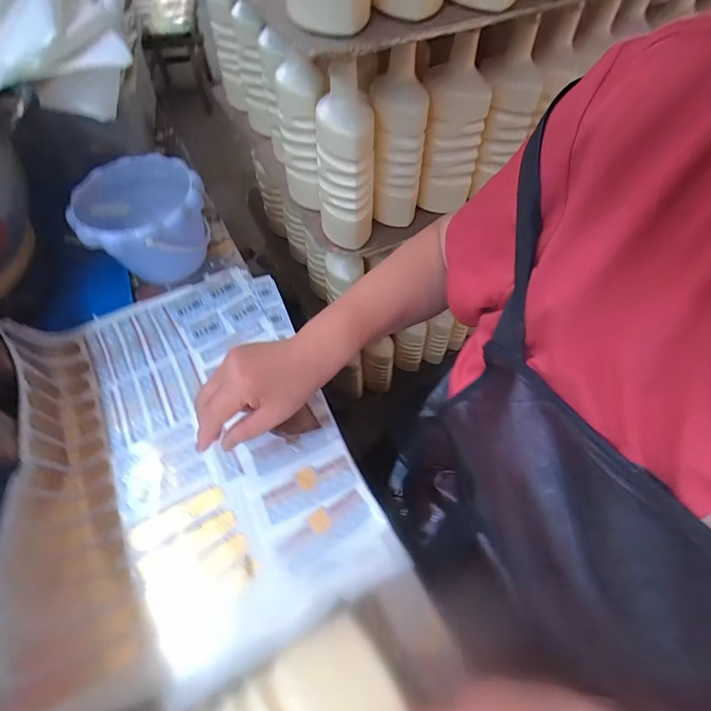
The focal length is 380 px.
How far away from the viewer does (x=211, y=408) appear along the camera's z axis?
1.072ft

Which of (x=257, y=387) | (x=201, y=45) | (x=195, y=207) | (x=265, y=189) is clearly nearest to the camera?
(x=257, y=387)

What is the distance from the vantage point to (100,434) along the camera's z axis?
1.428ft

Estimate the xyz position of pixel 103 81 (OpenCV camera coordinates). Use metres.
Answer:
(-0.322, -0.350, 0.487)

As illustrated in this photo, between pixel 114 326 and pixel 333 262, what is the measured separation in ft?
1.136

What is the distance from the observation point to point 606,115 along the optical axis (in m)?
0.196

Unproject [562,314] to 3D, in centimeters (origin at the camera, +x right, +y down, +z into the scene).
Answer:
(11.9, -2.4, 22.0)

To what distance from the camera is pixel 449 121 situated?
488 millimetres

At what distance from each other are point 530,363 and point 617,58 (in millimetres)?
172

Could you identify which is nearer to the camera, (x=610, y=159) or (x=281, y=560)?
(x=610, y=159)

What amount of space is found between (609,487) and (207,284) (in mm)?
507

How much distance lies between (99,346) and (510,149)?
2.034ft

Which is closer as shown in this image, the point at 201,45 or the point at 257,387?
the point at 257,387

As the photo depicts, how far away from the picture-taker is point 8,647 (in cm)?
29.4

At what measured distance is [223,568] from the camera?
359 mm

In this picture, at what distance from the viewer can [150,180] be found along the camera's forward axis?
0.512 metres

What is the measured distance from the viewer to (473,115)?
0.487 meters

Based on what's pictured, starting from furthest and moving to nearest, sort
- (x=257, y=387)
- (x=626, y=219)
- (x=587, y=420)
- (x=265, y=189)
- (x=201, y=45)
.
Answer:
(x=201, y=45) > (x=265, y=189) > (x=257, y=387) > (x=587, y=420) > (x=626, y=219)

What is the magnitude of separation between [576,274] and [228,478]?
1.206 ft

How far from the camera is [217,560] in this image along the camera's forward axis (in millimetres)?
363

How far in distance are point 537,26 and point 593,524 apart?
554 millimetres

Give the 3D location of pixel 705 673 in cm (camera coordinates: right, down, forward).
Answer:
(18.7, 17.0, 20.5)

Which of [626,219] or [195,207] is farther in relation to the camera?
[195,207]
